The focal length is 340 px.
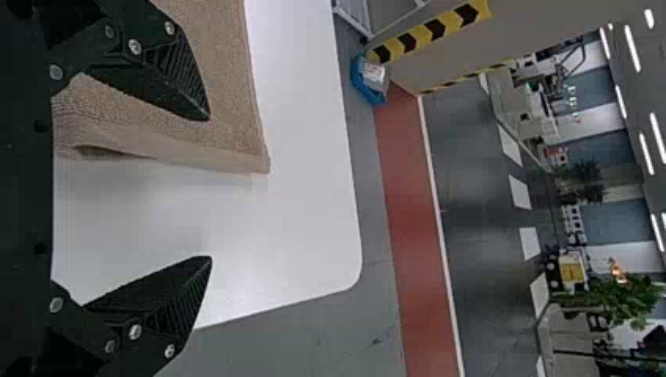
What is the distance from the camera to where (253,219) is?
30.1 centimetres

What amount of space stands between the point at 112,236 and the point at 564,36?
110.09 inches

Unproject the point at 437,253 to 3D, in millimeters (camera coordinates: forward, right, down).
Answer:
(2766, 806, 541)

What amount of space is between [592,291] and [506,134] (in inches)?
154.58

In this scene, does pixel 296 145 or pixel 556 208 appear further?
pixel 556 208

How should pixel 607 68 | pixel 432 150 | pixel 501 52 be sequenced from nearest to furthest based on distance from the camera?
pixel 501 52, pixel 432 150, pixel 607 68

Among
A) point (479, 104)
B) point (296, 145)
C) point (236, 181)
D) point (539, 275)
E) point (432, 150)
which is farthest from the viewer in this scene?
point (539, 275)

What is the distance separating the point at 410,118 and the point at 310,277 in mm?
2669

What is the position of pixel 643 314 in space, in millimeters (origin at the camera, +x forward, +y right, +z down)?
(6627, 5966, 2503)

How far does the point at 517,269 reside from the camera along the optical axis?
5175mm

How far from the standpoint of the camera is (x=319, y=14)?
0.45m

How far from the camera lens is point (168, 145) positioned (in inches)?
8.91

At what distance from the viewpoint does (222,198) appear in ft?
0.92

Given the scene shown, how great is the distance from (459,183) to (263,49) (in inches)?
140.15

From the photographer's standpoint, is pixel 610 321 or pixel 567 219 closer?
pixel 610 321

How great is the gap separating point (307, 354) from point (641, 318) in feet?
26.74

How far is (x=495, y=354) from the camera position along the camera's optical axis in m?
3.49

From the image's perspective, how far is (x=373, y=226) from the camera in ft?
6.68

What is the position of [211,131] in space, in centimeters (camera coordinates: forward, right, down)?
(26.7, -9.9, -4.4)

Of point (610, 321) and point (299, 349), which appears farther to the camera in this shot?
point (610, 321)

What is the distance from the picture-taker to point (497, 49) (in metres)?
2.32

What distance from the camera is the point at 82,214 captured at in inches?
7.97

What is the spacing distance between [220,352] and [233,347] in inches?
1.90
